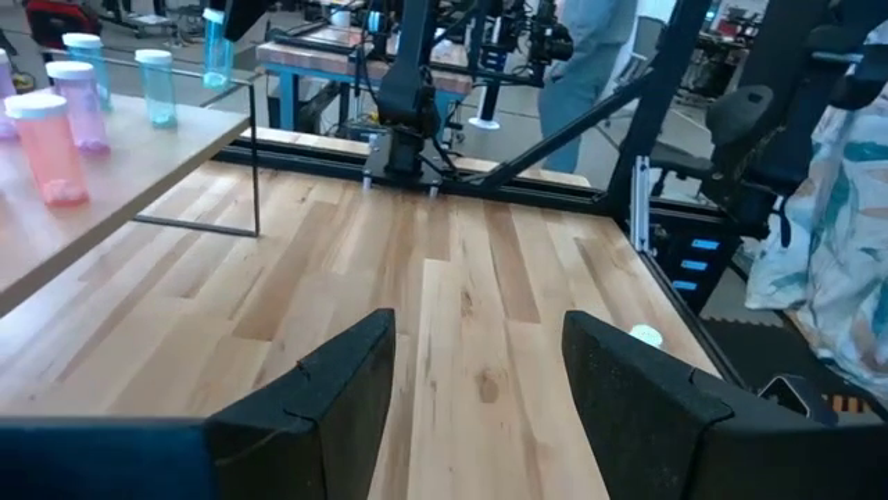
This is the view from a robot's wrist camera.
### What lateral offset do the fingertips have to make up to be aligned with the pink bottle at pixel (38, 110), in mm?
Left: 242 millimeters

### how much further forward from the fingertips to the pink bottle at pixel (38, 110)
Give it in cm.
Around 17 centimeters

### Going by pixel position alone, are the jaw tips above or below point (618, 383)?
Above

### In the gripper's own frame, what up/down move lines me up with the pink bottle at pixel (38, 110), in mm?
Up: 46 millimeters

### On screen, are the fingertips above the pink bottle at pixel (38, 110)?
No

